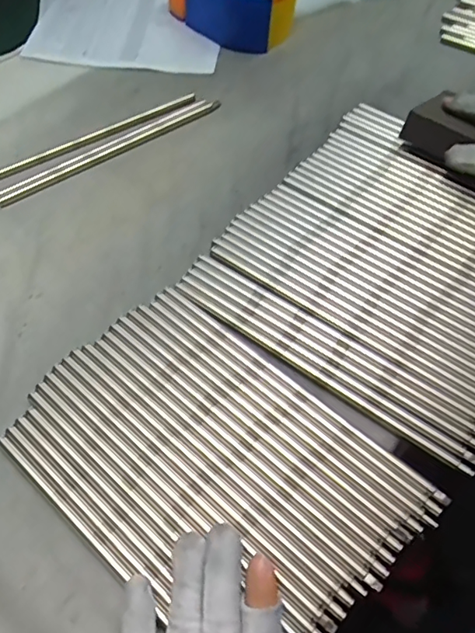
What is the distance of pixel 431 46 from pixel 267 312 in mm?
393

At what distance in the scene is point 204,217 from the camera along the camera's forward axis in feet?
1.34

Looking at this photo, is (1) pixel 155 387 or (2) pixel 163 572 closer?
(2) pixel 163 572

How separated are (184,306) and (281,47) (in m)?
0.34

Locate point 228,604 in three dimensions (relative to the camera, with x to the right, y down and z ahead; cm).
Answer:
(-0.5, 14.3, 24.2)

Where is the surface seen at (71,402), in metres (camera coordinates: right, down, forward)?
(-0.108, 0.056, 0.315)

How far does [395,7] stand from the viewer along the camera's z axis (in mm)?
578

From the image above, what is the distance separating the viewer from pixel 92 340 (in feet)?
1.12

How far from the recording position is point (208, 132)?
461 millimetres

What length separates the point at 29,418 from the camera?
1.014 ft

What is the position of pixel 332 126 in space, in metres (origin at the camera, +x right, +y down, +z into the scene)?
(0.087, -0.175, 0.468)

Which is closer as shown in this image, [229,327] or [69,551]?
[69,551]

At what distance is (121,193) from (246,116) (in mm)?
152

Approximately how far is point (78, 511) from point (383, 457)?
0.18 metres

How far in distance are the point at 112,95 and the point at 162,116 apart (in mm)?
68

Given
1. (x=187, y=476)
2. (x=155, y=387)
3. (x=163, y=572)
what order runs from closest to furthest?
1. (x=163, y=572)
2. (x=187, y=476)
3. (x=155, y=387)

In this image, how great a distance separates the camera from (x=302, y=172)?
1.424 feet

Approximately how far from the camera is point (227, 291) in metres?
0.36

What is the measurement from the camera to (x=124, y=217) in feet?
1.33

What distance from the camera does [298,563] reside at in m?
0.27

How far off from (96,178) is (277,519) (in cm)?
31.4

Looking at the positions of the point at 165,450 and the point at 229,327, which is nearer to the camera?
the point at 165,450

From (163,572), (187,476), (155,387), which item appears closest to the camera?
(163,572)
